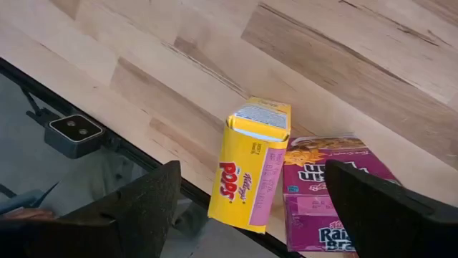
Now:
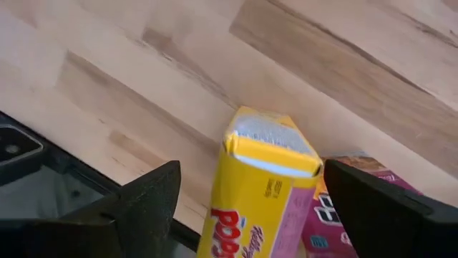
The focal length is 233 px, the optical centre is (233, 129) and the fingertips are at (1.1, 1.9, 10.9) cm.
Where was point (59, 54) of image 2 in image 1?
[113, 59]
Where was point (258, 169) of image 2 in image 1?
[247, 136]
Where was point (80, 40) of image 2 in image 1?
[128, 48]
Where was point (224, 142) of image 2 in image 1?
[226, 121]
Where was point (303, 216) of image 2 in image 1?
[277, 168]
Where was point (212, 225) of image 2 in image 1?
[220, 173]
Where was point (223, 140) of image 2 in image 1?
[226, 119]
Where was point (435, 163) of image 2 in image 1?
[418, 144]
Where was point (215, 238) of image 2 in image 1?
[221, 181]
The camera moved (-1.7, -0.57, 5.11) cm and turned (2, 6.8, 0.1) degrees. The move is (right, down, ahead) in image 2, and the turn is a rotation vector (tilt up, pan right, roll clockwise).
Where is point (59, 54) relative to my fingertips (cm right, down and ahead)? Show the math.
Same point in image 1: (113, 59)
Lens distortion: small, but there's too little parallax to triangulate reliably
Depth ≈ 21.7 cm
Right of the camera ≈ -16.5 cm
Down from the camera ≈ -7.1 cm
From the fingertips = (right, down, depth) − fingertips = (-16.5, -7.1, 21.7) − (1.1, 1.9, 10.9) = (-17.6, -9.0, 10.8) cm
Would the fingertips close on that exact spot? no
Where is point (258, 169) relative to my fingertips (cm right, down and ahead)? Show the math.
Same point in image 1: (247, 136)
Lens distortion: small
Corrected for the turn = (247, 136) rotated by (-2, -6.8, -0.1) degrees = (219, 144)
Parallax in x = 219 − 258 = -39 px
Pixels from centre = 219 − 233 = -14 px
Depth = (focal length × move right − pixels from centre × move ahead) / parallax = (233 × (-1.7) − (-14) × 5.11) / (-39) = (-396.1 − (-71.54)) / (-39) = -324.56 / (-39) = 8.3 cm
Right of the camera = (x − centre x) × depth / focal length = (258 − 233) × 8.3 / 233 = 0.9 cm
Down from the camera = (y − centre y) × depth / focal length = (169 − 129) × 8.3 / 233 = 1.4 cm
From the fingertips = (right, down, depth) − fingertips = (0.9, 1.4, 8.3) − (1.1, 1.9, 10.9) = (-0.2, -0.5, -2.6) cm
Would the fingertips close on that exact spot? maybe
